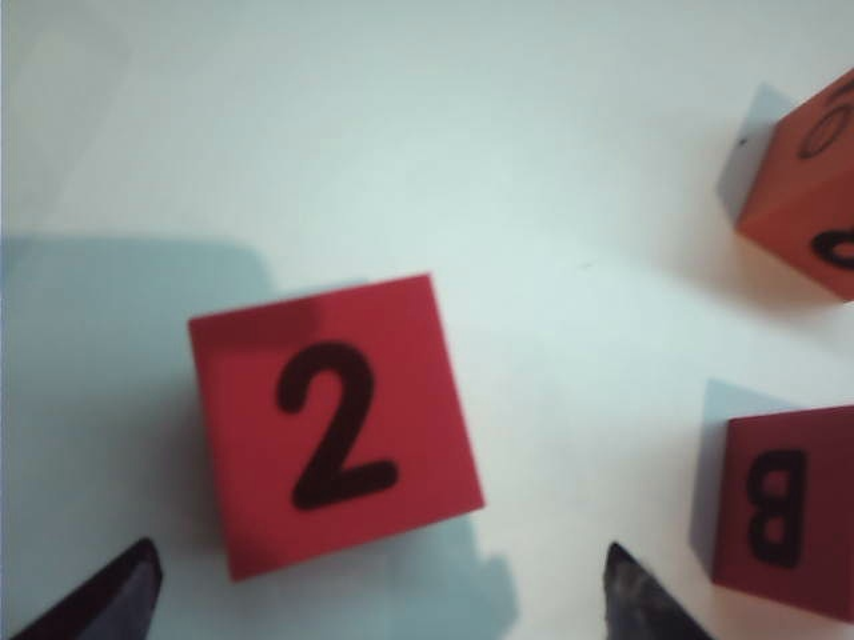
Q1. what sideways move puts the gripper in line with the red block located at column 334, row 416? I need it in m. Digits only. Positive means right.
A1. -0.012

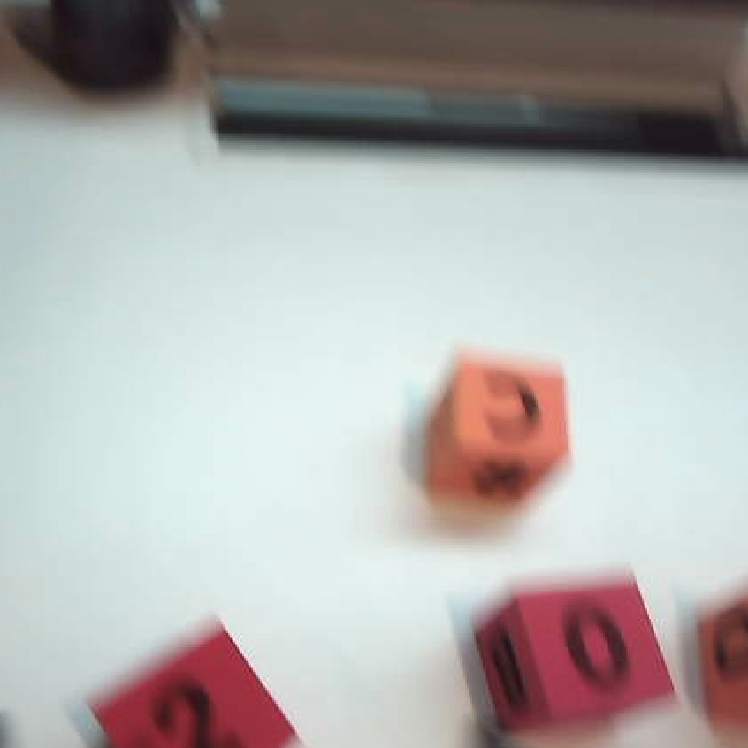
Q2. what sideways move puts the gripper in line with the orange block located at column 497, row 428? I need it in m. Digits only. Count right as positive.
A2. 0.086

